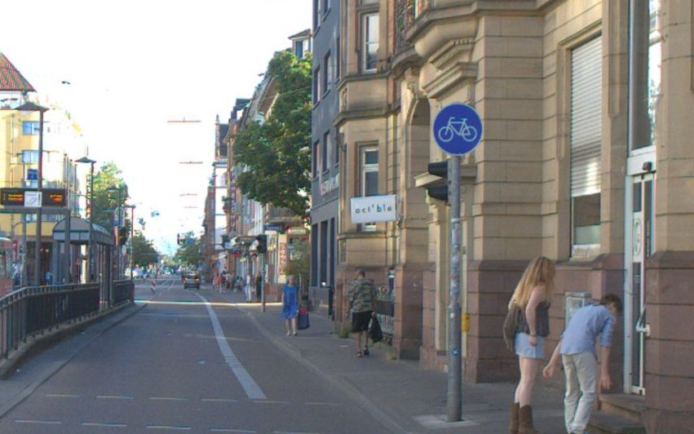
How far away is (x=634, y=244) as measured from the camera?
1436 cm

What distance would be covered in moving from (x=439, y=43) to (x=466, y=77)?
0.95 m

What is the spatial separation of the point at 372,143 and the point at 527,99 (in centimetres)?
1370

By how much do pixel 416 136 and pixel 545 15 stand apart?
686 cm

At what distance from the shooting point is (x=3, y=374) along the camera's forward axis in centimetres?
1826

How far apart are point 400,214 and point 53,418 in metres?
14.1

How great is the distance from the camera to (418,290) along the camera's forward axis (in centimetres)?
2670

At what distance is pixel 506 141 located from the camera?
20516 mm

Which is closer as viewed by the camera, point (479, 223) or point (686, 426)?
point (686, 426)

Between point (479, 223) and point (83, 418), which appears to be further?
point (479, 223)

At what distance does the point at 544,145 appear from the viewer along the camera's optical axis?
20542 mm

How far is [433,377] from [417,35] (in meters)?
5.40

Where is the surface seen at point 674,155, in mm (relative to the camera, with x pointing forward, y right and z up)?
(12829, 3054, 541)

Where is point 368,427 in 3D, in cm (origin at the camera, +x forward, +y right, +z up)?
(1511, 24, -229)

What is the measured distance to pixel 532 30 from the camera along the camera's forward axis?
20.6 m

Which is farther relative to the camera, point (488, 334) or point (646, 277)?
point (488, 334)

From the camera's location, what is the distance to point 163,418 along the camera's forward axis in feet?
47.5

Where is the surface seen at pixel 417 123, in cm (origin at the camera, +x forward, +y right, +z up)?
(2669, 138, 178)

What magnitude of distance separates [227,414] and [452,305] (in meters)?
8.14

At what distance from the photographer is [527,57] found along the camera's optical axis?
2059 cm

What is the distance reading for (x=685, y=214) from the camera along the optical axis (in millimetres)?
12736

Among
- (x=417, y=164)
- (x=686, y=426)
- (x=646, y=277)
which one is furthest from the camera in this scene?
(x=417, y=164)

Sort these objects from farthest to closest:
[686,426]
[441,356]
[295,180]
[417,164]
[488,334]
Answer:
[295,180] → [417,164] → [441,356] → [488,334] → [686,426]
